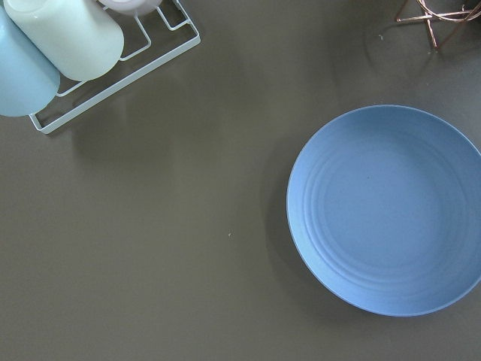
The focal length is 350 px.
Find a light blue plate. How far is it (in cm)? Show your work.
Location: (385, 187)
Edge pixels: (384, 105), (384, 313)
Size in the image = 313 − 105 = 208 px
Actual size ≈ 22.5 cm
Depth = focal length × actual size / size in the image = 350 × 22.5 / 208 = 37.9 cm
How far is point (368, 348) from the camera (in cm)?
37.3
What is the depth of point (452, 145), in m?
0.390
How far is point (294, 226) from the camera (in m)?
0.382
